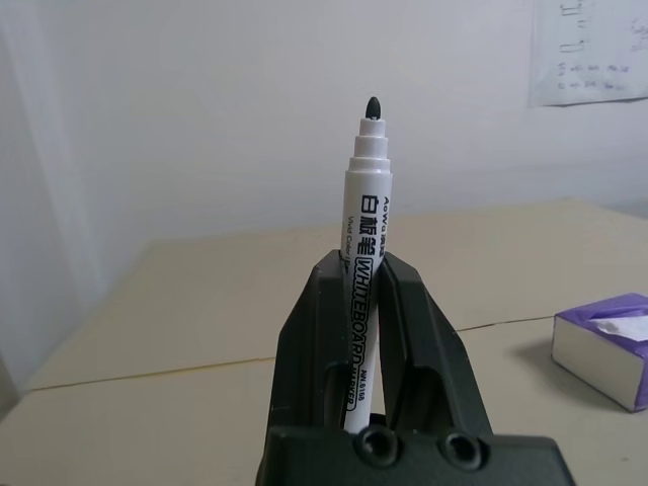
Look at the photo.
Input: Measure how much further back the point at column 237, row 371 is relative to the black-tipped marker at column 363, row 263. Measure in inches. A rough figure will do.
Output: The gap is 13 in.
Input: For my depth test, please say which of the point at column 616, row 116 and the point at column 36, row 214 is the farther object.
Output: The more distant is the point at column 616, row 116.
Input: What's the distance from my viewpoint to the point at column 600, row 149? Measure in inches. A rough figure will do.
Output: That's 42 in.
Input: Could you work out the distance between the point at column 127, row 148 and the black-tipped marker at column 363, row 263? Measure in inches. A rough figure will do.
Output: roughly 37 in
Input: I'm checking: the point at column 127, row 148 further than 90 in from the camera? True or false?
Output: False.
